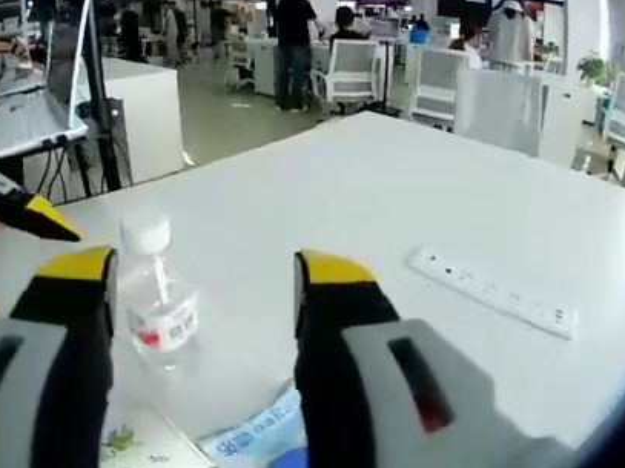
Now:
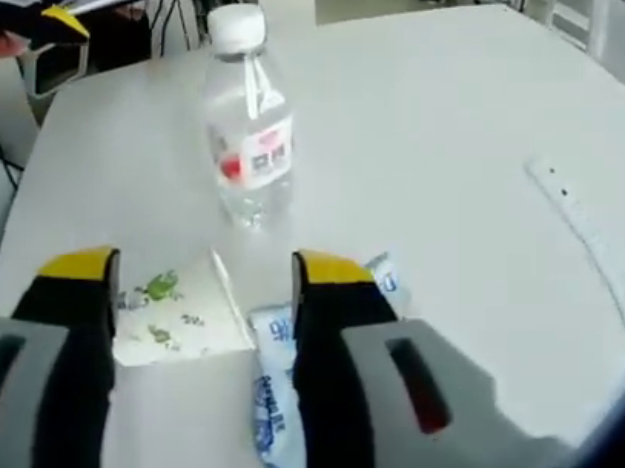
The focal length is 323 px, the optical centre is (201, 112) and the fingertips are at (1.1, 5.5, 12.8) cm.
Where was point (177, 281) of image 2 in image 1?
[133, 433]
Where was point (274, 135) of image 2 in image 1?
[184, 311]
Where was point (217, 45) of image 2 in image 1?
[131, 249]
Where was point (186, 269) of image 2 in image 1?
[136, 421]
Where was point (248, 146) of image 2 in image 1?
[164, 323]
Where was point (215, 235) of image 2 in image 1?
[140, 384]
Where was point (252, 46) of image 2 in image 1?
[160, 249]
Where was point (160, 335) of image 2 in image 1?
out of view
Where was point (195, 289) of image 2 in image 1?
[152, 436]
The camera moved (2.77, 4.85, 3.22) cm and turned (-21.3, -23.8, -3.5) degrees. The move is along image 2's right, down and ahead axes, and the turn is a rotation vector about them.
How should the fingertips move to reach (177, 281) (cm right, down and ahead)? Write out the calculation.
Match in image 1: (133, 433)
Lens distortion: too large to triangulate
Depth by eye ≈ 16.7 cm
Right of the camera ≈ -1.4 cm
Down from the camera ≈ 9.7 cm
From the fingertips = (right, down, depth) - fingertips = (-1.4, 9.7, 16.7) - (1.1, 5.5, 12.8) = (-2.5, 4.2, 3.9) cm
Between the fingers? no
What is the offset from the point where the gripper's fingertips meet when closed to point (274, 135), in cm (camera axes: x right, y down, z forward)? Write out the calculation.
Match in image 1: (184, 311)
Lens distortion: too large to triangulate
Depth by eye ≈ 19.4 cm
Right of the camera = (x - centre x) · depth / focal length = (274 - 201) · 19.4 / 323 = 4.4 cm
Down from the camera = (y - centre y) · depth / focal length = (135 - 112) · 19.4 / 323 = 1.4 cm
From the fingertips = (right, down, depth) - fingertips = (4.4, 1.4, 19.4) - (1.1, 5.5, 12.8) = (3.3, -4.1, 6.6) cm
Between the fingers? no
